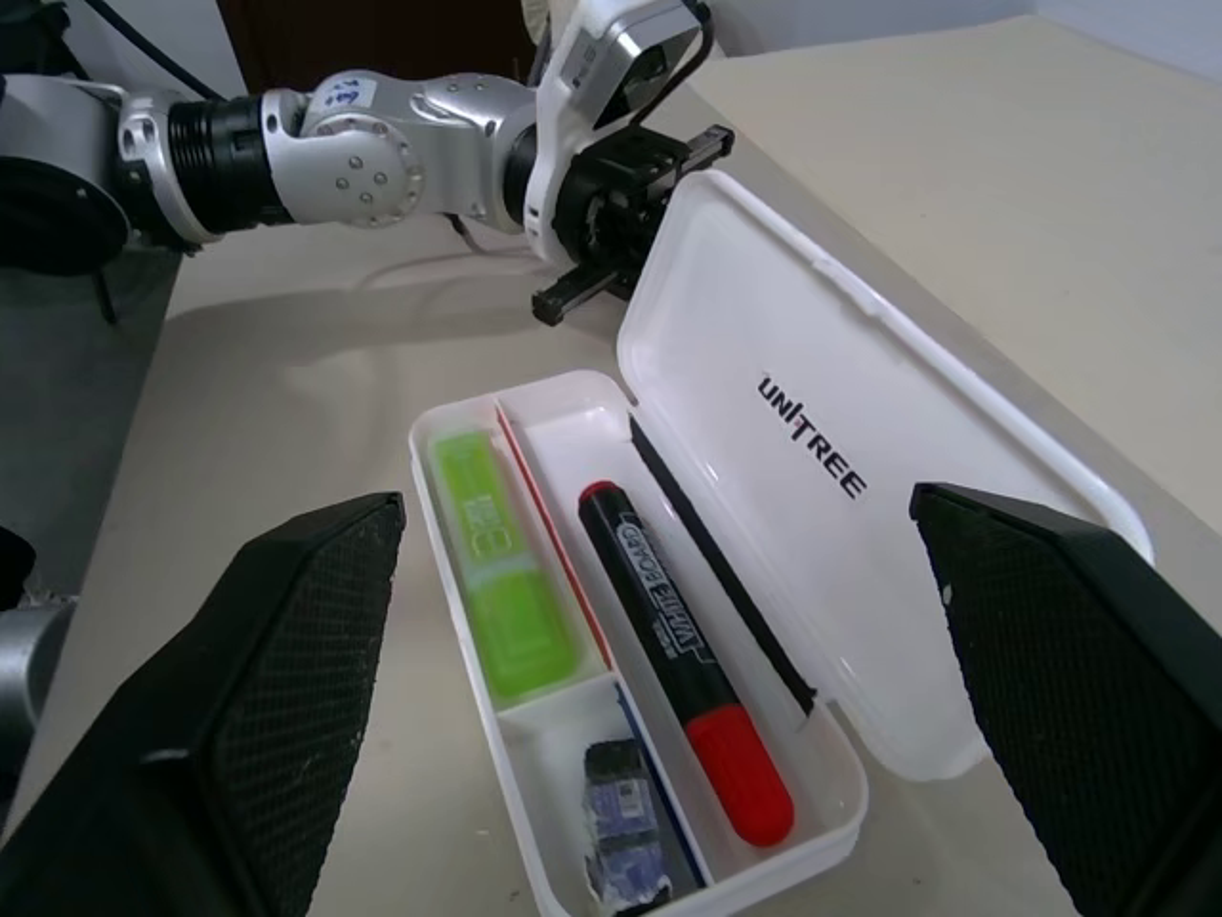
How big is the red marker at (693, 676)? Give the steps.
Physical size ≈ 12.1 cm
Endpoints: (597, 484), (777, 843)
Size in pixels = sqrt((777 - 597)^2 + (843 - 484)^2) = 402 px
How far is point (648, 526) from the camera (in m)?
0.266
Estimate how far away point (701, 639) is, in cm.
21.7
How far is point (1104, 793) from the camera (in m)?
0.065
